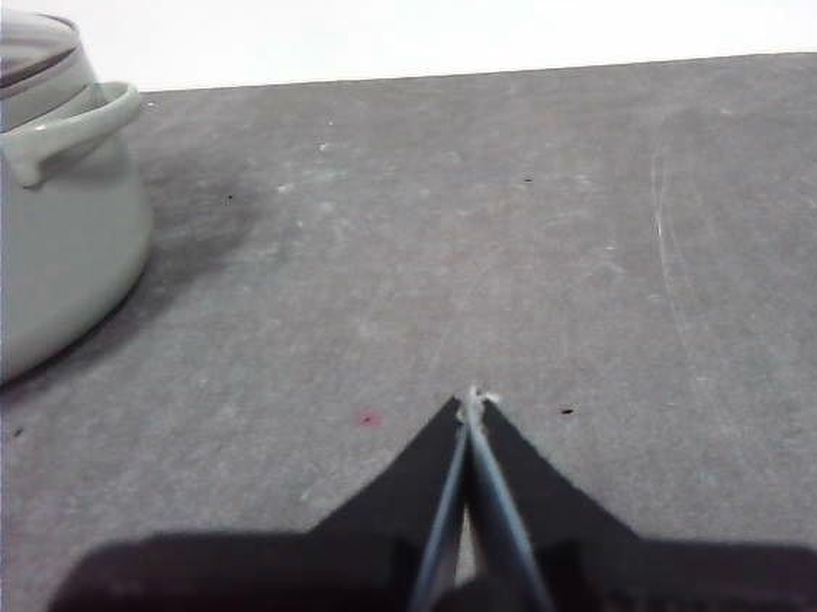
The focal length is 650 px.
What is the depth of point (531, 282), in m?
0.380
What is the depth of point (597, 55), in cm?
72.2
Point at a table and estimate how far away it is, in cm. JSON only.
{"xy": [653, 229], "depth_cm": 42.2}
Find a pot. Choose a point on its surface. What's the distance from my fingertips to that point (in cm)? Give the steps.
Where the fingertips would meet: at (475, 411), depth: about 13.4 cm
Pot: at (58, 229), depth: about 30.9 cm
Ahead = object depth - fingertip depth = 30.9 - 13.4 = 17.5 cm
Right of the fingertips: about -19.6 cm
Down from the fingertips: about -5.2 cm
Distance = sqrt(ahead^2 + right^2 + down^2) = sqrt(17.5^2 + (-19.6)^2 + (-5.2)^2) = 26.8 cm
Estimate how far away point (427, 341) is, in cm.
34.0
